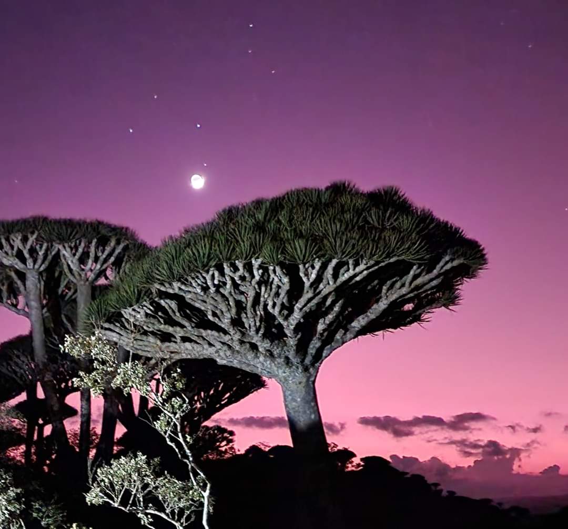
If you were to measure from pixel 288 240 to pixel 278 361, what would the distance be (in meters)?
2.42

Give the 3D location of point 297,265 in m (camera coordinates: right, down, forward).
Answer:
(0.20, 0.01, 8.81)

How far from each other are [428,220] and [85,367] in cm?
711

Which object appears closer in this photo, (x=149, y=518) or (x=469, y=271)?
(x=149, y=518)

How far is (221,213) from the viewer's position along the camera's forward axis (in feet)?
30.0

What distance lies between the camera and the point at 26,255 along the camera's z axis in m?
11.9

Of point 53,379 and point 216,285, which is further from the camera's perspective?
point 53,379

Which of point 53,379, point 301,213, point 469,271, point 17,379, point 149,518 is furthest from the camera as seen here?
point 17,379

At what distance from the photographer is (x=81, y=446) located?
11.6 metres

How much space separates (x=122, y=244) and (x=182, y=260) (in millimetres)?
4574

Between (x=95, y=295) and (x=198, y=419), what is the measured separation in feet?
13.4

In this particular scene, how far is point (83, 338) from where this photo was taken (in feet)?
24.7

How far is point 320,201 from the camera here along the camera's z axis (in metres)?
9.02

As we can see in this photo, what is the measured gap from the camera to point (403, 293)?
948 centimetres

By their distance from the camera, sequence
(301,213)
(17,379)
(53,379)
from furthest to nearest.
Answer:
(17,379) → (53,379) → (301,213)

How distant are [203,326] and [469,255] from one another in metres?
4.54

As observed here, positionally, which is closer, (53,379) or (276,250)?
(276,250)

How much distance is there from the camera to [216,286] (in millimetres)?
8742

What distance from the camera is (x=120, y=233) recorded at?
40.8 ft

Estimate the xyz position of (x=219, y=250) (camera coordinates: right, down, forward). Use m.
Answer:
(-0.88, -0.19, 8.15)

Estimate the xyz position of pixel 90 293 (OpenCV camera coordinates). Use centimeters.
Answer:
(-403, 60, 1248)

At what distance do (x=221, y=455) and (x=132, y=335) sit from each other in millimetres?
8741

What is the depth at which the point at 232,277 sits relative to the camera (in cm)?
862
